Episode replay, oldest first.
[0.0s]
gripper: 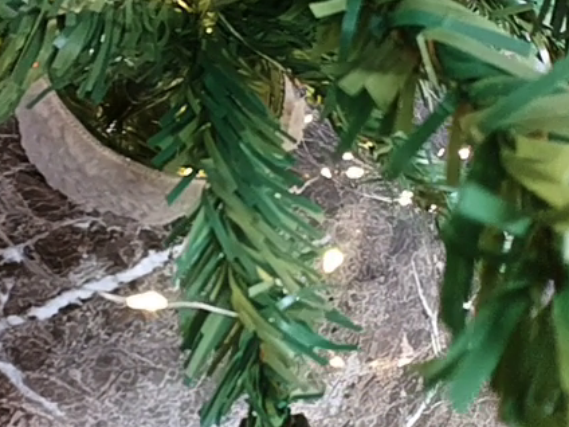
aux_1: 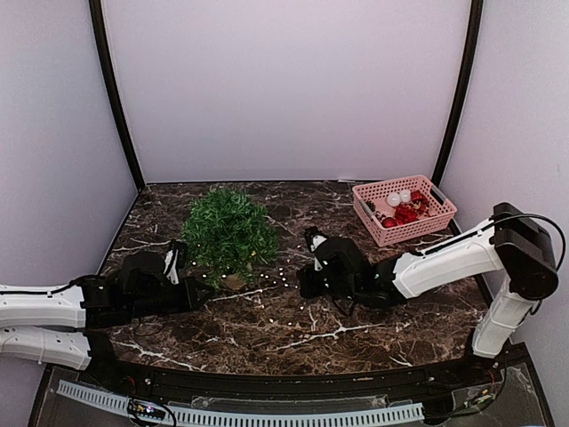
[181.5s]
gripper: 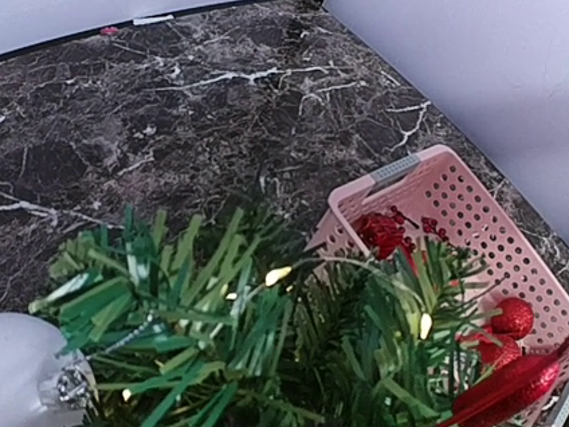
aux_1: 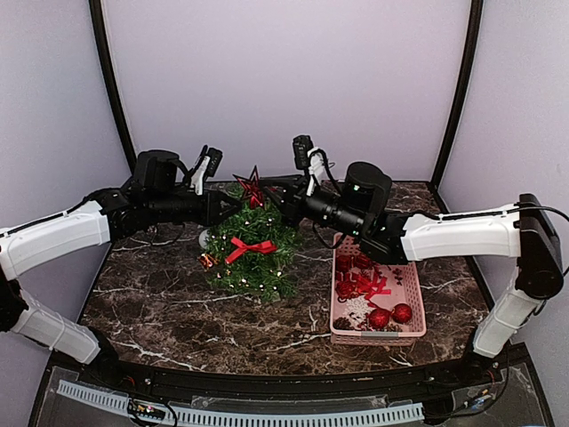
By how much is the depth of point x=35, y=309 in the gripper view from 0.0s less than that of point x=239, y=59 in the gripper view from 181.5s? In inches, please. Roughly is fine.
17 inches
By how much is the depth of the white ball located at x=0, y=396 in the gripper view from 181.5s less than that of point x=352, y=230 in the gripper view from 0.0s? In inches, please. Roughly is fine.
8 inches
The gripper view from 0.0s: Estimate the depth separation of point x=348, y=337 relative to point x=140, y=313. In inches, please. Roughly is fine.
~3 inches
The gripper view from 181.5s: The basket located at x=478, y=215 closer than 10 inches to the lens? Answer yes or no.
no
